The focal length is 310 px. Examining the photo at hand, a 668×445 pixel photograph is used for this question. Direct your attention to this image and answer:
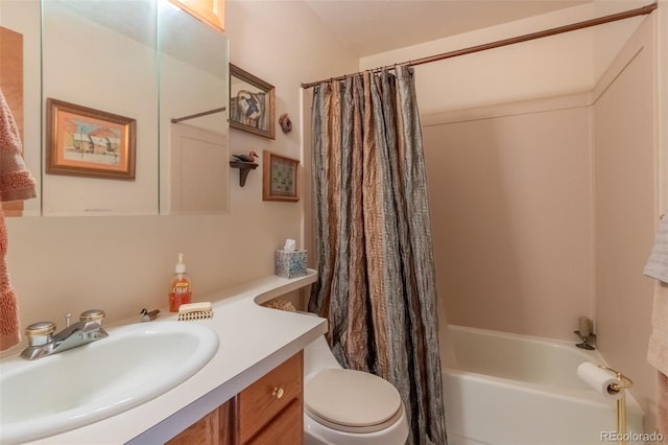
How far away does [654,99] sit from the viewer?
117 centimetres

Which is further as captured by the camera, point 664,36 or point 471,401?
point 471,401

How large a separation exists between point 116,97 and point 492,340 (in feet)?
8.02

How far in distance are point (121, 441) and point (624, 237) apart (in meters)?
2.00

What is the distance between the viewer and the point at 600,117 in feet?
5.89

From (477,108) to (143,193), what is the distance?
2.17 meters

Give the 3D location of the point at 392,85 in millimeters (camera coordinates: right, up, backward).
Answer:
(291, 676, -1529)

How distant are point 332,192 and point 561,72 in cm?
173

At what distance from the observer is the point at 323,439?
3.44 ft

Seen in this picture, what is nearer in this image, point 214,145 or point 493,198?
point 214,145

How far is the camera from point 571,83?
6.54 feet

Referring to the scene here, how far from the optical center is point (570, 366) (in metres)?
1.90

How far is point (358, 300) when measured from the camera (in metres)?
1.54

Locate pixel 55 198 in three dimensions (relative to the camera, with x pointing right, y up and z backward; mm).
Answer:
(-717, 61, -800)

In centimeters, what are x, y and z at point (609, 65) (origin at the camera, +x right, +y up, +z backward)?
(149, 85, -168)

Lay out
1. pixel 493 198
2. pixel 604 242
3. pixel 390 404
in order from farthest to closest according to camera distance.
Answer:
pixel 493 198 > pixel 604 242 > pixel 390 404

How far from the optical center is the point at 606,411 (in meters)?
1.29

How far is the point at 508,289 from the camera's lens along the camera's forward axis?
7.09ft

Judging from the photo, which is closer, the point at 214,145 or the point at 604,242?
the point at 214,145

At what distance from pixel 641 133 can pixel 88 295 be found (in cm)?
210

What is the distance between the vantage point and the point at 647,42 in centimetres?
121

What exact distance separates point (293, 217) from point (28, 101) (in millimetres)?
1152

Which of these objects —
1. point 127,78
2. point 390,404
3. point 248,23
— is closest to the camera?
point 127,78
